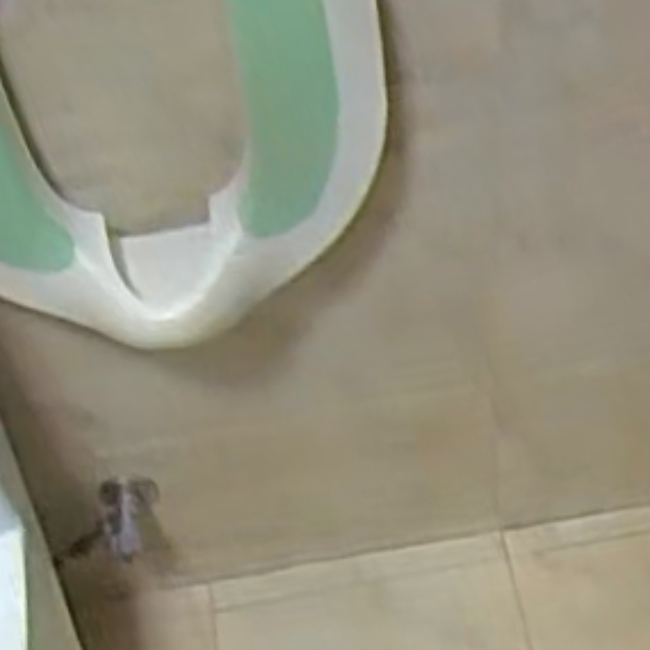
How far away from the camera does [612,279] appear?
1.057 metres

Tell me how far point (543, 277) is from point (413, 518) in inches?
13.50

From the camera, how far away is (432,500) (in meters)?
1.262

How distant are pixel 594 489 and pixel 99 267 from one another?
0.626 metres

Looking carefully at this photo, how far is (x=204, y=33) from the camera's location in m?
0.803

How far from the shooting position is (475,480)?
1.249 meters

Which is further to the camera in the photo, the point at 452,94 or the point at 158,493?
the point at 158,493

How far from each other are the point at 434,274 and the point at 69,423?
32.6cm

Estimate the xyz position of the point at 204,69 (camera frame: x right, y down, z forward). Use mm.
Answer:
(-73, -154, 831)

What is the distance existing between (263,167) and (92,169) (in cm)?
12.4

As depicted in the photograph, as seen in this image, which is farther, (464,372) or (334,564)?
(334,564)

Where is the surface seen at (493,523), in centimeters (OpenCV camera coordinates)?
(16.8, 19.8, 132.3)

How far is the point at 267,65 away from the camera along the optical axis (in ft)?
2.572

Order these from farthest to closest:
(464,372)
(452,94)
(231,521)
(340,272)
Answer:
(231,521) → (464,372) → (340,272) → (452,94)

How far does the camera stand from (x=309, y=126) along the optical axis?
816 millimetres

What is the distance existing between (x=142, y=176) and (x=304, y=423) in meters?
0.317

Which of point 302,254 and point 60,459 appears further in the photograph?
point 60,459

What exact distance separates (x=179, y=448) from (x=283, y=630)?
0.256 m

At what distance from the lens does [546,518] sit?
132.5 cm

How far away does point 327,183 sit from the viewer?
83.9 centimetres

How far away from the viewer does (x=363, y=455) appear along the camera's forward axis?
1.185 m

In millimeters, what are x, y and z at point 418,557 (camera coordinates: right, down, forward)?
(93, 232, 1325)

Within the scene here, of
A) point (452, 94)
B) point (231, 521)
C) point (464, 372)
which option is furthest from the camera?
point (231, 521)
